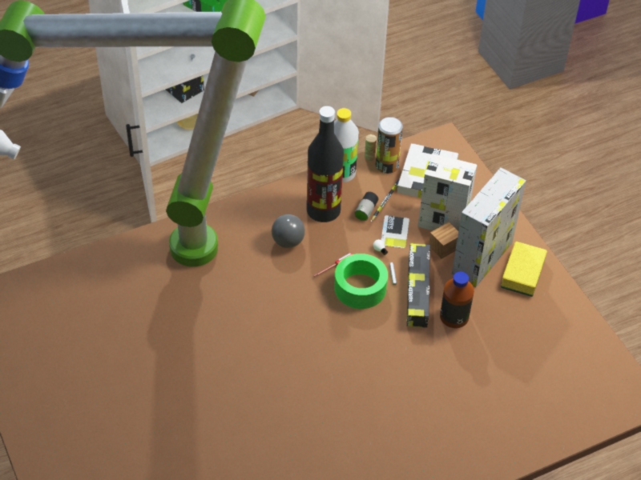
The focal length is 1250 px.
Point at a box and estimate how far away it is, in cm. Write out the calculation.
Position in the image: (488, 226)
Endpoints: (474, 286), (500, 168)
Size in pixels = √((500 - 474)² + (286 - 168)²) = 121 px
True size ≈ 25.5 cm
Distance from the camera = focal length × true size / size in pixels = 1250 × 25.5 / 121 = 263.4 cm
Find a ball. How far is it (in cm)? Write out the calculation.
Position in the image: (288, 231)
Endpoints: (288, 214), (288, 247)
Size in pixels = 247 - 214 = 33 px
True size ≈ 7.0 cm
Distance from the camera = focal length × true size / size in pixels = 1250 × 7.0 / 33 = 265.2 cm
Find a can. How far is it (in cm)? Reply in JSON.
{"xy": [389, 145], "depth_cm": 276.7}
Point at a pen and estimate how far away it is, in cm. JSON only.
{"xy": [385, 200], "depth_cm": 278.1}
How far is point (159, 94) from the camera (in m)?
3.762
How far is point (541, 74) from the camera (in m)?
4.058
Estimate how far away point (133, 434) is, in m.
2.388
